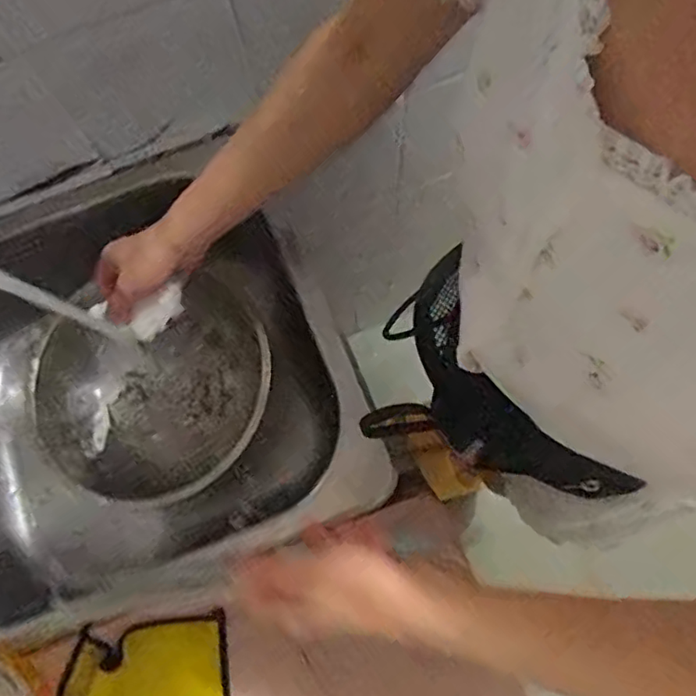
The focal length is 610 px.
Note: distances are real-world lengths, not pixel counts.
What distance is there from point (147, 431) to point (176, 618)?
168mm

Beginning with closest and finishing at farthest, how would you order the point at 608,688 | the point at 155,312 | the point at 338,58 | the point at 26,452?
1. the point at 608,688
2. the point at 338,58
3. the point at 155,312
4. the point at 26,452

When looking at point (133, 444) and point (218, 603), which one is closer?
point (218, 603)

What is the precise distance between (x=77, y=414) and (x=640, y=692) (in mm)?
490

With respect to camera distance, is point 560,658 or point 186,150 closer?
point 560,658

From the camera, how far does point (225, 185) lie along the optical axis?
17.98 inches

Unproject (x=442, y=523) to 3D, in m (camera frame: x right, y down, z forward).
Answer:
(0.078, 0.146, 0.510)

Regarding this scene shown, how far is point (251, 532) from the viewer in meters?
0.487

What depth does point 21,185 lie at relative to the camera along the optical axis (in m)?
0.533

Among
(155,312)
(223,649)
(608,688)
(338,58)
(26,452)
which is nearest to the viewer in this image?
(608,688)

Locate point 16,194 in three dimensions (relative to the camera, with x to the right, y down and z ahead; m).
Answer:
(-0.291, -0.135, 0.539)

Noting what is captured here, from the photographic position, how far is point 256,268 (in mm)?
570

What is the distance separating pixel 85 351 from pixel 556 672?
1.550 ft

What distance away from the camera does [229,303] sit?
1.865 ft

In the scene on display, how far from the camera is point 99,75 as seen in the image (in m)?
0.473

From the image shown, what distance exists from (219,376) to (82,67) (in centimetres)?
27.5

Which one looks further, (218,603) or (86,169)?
(86,169)

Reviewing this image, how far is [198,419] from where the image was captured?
567 millimetres

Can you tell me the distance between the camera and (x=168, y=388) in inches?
22.35

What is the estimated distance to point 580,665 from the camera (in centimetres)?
29.2

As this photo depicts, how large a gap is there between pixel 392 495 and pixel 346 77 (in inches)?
12.37

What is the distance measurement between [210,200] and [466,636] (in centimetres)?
34.5

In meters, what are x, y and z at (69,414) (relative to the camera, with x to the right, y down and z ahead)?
(-0.258, 0.062, 0.567)
